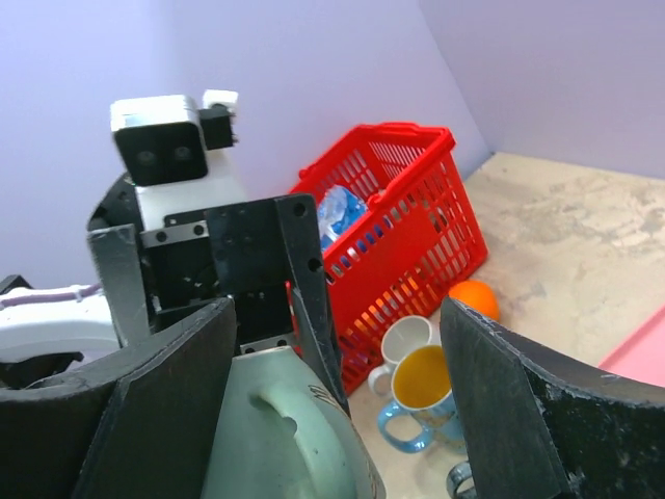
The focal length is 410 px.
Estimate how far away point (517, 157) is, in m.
0.84
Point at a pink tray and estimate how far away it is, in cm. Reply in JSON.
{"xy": [638, 359], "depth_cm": 44.1}
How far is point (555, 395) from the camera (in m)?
0.07
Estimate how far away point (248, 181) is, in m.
0.78
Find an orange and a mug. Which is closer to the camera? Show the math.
Orange: pixel (474, 293), depth ~ 56.4 cm
Mug: pixel (421, 378), depth ~ 49.3 cm
Comparison: 49.3 < 56.4
Closer to the camera: mug
